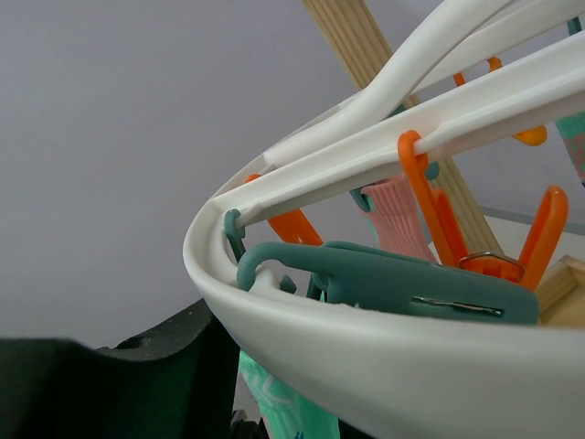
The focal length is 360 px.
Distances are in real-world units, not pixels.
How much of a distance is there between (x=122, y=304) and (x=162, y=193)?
23.2 centimetres

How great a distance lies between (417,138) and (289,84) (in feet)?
2.154

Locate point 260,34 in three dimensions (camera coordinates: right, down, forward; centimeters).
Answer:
(-6.0, -35.9, 67.9)

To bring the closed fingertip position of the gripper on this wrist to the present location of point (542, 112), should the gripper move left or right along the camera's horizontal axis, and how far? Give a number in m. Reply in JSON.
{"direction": "right", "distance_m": 0.075}

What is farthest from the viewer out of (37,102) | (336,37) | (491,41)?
(37,102)

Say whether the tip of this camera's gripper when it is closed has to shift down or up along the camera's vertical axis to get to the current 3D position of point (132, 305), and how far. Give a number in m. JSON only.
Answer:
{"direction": "down", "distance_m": 0.144}

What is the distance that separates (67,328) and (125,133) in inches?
15.16

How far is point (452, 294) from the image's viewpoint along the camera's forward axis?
97 mm

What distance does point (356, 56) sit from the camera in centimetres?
34.0

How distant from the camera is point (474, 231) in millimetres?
430

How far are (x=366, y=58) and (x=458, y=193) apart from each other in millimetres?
185

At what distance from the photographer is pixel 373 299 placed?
3.82 inches

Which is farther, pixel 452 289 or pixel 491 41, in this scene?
pixel 491 41

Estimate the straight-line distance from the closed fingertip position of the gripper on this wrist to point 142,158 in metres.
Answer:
0.588

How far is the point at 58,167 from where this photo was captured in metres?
0.609

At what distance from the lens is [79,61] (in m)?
0.585

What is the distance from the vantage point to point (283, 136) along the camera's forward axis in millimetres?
740

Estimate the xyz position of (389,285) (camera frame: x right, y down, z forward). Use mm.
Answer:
(26, 17, 97)

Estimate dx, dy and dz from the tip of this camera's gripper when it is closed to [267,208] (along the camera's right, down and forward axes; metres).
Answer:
(-0.007, -0.026, 0.006)

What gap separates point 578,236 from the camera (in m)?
0.597

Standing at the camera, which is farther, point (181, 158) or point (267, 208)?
point (181, 158)

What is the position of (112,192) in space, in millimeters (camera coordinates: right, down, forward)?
(-327, -55, 648)

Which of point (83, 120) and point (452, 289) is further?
point (83, 120)

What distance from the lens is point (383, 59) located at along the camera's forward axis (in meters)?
0.346

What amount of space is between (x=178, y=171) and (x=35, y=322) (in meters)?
0.381

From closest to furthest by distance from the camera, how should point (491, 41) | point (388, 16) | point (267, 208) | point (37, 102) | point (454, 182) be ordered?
point (267, 208) < point (491, 41) < point (454, 182) < point (37, 102) < point (388, 16)

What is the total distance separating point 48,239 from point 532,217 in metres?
0.907
